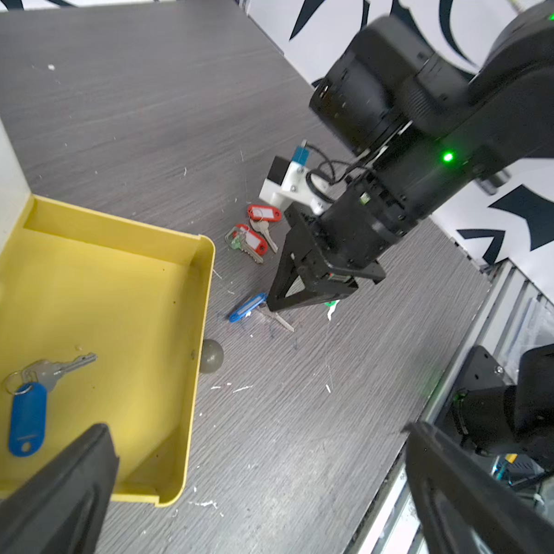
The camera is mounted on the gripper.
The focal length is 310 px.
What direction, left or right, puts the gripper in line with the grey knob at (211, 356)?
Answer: left
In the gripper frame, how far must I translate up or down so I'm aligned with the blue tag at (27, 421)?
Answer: 119 mm down
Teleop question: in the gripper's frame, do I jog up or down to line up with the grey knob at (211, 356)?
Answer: down
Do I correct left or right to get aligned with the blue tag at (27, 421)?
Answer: left
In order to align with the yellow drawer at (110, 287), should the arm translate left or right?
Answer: left
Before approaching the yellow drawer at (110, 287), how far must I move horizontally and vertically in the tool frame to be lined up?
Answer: 143 mm left, 67 mm down
